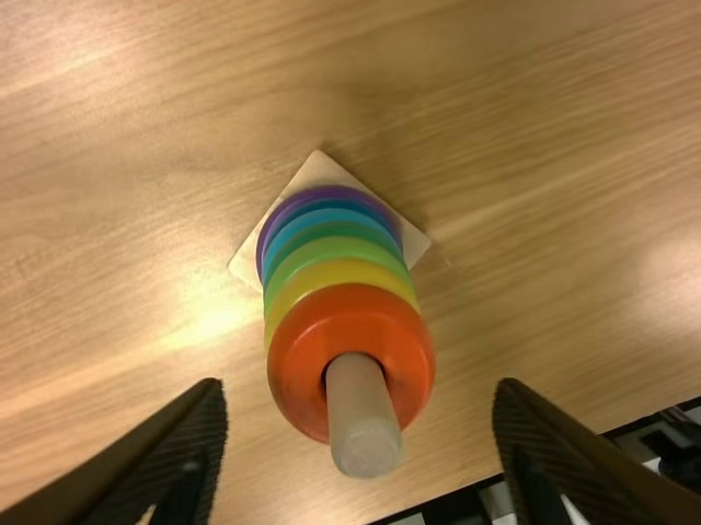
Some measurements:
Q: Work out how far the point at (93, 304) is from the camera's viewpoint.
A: I'd say 25.5 cm.
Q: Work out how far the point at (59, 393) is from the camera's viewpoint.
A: I'd say 26.6 cm.
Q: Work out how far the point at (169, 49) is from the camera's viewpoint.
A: I'd say 22.8 cm.
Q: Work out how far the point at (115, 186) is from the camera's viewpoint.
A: I'd say 24.1 cm.
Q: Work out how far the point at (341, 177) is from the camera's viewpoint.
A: I'd say 23.2 cm.
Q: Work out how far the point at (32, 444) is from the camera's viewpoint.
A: I'd say 27.2 cm.
